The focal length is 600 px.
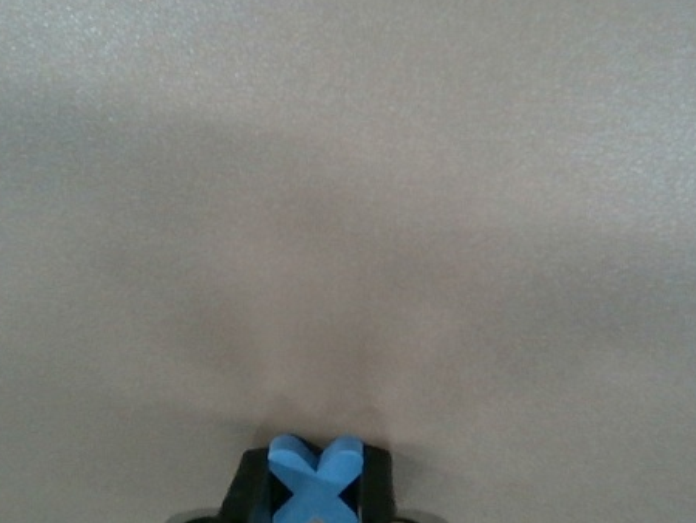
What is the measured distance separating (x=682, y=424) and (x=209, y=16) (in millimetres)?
149

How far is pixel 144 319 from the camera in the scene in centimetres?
15.0

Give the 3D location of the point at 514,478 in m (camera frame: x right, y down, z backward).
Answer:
(0.042, 0.056, -0.151)

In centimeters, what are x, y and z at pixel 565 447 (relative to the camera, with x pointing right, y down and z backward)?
(5.5, 4.7, -14.8)

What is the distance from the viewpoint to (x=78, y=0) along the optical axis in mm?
138

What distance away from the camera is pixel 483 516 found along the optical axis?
15.3cm

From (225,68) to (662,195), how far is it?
0.341 ft

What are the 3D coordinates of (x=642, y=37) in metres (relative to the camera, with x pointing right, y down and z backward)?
(0.064, -0.049, -0.131)

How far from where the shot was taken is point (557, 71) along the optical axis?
133mm

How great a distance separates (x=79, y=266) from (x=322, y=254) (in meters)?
0.061

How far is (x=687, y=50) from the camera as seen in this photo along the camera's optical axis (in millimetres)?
130

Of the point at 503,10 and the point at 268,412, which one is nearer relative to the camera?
the point at 503,10

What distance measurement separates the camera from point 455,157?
0.453 ft

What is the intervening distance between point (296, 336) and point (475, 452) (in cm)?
5.4

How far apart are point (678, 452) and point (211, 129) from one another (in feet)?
0.455

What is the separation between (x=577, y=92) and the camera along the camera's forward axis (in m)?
0.134

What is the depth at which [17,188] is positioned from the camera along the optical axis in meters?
0.147

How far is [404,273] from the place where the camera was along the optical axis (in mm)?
144

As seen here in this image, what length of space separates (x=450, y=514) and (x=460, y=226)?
7.5 cm
